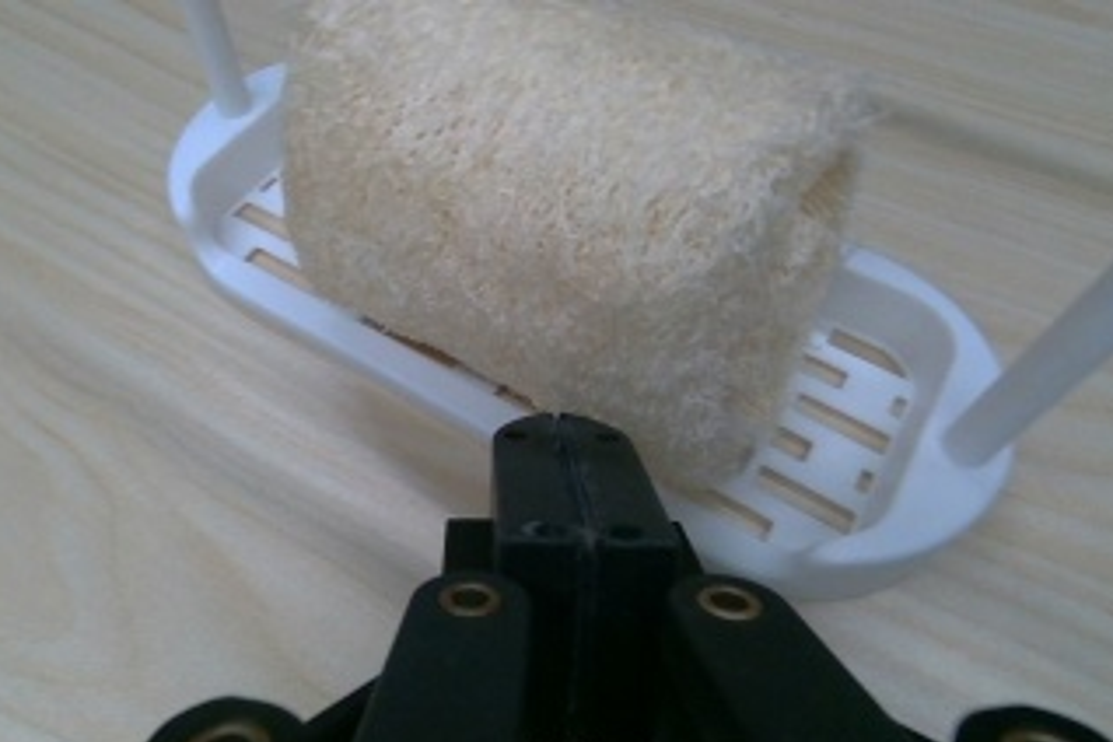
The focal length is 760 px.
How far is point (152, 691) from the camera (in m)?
0.119
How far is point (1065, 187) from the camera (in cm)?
16.7
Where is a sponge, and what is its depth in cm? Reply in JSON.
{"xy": [568, 166], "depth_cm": 9.2}
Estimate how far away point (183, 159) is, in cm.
15.7
